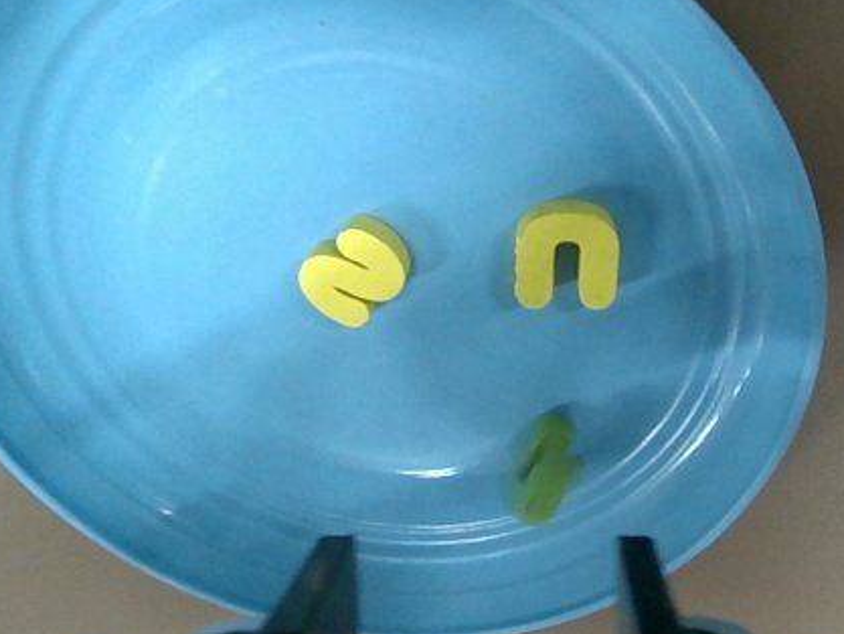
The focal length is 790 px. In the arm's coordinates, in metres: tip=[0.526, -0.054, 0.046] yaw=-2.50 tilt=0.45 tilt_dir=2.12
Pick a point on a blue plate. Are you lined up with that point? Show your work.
Blue plate: at (237, 45)
Going straight down, the gripper lands at: (501, 432)
Gap right in the image ≈ -0.050 m
Gap up in the image ≈ 0.097 m
Image right, in the arm's axes = (cos(yaw), sin(yaw)) = (cos(-2.50), sin(-2.50)) = (-0.801, -0.598)
Image up, in the arm's axes = (-sin(yaw), cos(yaw)) = (0.598, -0.801)
Move = gap right × image right + gap up × image up = -0.050 × (-0.801, -0.598) + 0.097 × (0.598, -0.801) = (0.098, -0.048) m
New position = tip + move = (0.526, -0.054) + (0.098, -0.048) = (0.624, -0.102) m
Distance to move = √(0.098² + (-0.048)²) = 0.109 m
Lined up (within 0.02 m)? 0.109 ≥ 0.02, so no
